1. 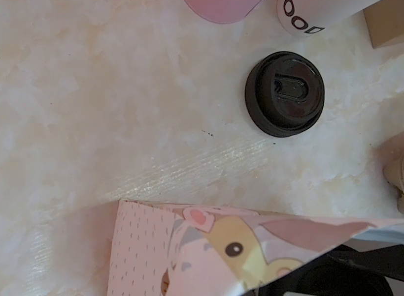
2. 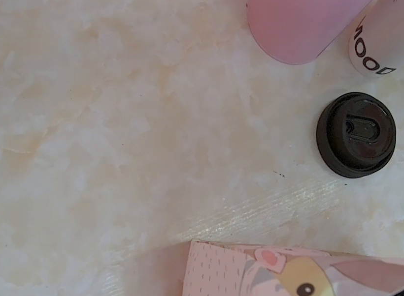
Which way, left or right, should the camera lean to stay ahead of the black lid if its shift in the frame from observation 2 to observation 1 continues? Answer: left
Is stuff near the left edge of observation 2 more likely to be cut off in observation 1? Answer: yes
